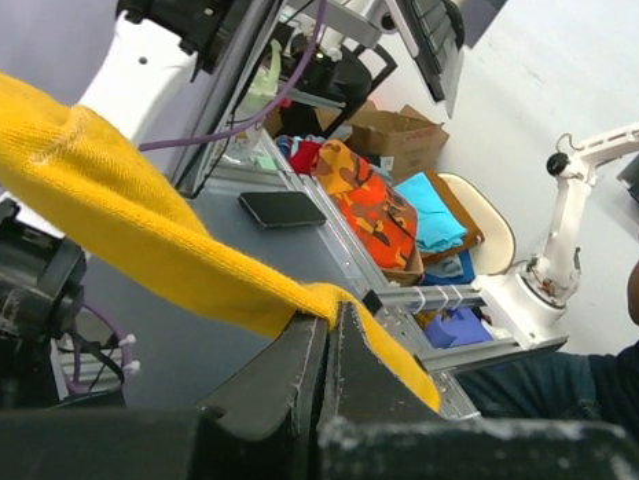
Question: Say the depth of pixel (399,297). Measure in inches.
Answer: Around 31.5 inches.

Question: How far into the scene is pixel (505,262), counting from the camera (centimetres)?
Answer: Around 131.6 centimetres.

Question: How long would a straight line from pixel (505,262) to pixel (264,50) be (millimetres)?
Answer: Around 883 millimetres.

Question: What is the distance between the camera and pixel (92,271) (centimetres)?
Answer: Around 58.3 centimetres.

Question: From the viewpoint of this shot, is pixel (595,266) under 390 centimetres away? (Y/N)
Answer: Y.

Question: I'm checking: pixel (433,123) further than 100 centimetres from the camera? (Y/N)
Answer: Y.

